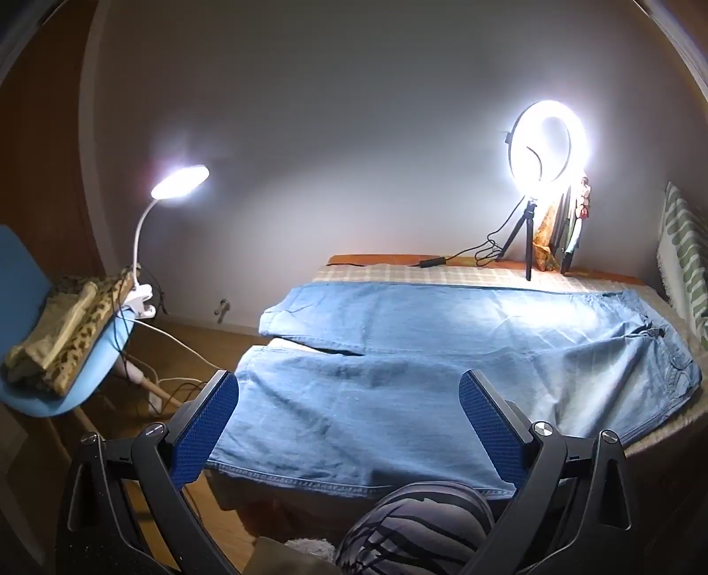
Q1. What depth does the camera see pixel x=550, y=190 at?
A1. 49.1 cm.

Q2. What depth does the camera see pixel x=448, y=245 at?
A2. 66.9 cm.

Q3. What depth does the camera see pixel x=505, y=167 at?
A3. 53.3 cm.

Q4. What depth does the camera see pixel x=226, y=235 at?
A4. 80.4 cm.

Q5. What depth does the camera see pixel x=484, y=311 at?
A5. 46.0 cm.

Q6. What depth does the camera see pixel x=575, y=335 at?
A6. 36.6 cm.

